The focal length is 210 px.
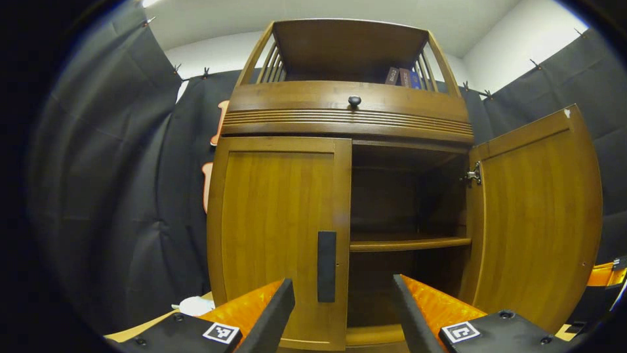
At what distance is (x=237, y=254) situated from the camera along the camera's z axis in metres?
0.362

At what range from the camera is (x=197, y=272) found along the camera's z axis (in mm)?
880

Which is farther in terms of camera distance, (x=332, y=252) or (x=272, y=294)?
(x=332, y=252)

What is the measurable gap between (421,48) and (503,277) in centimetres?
86.0

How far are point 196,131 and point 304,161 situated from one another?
0.908 metres

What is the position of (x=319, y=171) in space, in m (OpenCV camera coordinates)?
(0.011, -0.010, 0.384)

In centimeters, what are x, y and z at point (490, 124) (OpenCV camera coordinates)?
(105.5, -38.0, 90.6)

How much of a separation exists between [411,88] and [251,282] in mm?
583

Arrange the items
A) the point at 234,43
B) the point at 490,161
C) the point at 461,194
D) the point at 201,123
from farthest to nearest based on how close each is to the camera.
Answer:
the point at 234,43
the point at 201,123
the point at 461,194
the point at 490,161

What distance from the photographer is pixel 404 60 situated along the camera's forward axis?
0.689m

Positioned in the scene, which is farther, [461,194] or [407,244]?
[461,194]

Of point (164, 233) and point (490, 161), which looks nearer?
point (490, 161)

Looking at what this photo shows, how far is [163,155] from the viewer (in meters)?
0.906

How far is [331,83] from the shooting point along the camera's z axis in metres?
0.430

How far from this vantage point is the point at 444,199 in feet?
1.620

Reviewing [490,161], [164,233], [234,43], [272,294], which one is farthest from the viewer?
[234,43]

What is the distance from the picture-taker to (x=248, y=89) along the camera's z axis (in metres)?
0.447

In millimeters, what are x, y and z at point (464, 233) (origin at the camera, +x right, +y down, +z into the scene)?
(334, 146, 366)

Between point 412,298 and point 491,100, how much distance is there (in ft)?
4.832

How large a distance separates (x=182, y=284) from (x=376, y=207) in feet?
3.450

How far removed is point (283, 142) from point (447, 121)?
356 millimetres

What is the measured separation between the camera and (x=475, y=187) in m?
0.335

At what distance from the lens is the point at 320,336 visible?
12.82 inches
